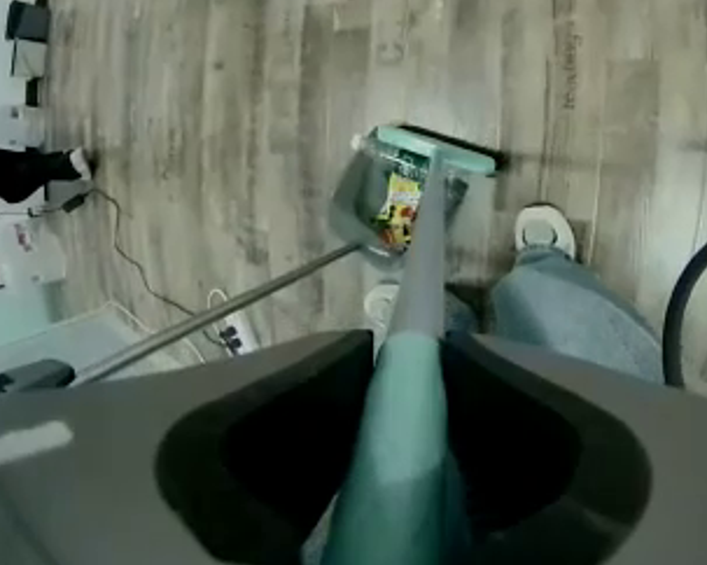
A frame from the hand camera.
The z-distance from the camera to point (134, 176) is 143.0 cm.
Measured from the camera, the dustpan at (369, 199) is 83.6 cm away.
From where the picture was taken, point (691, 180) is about 47.8 cm away.
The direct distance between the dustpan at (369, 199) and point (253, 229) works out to 44.4 cm.
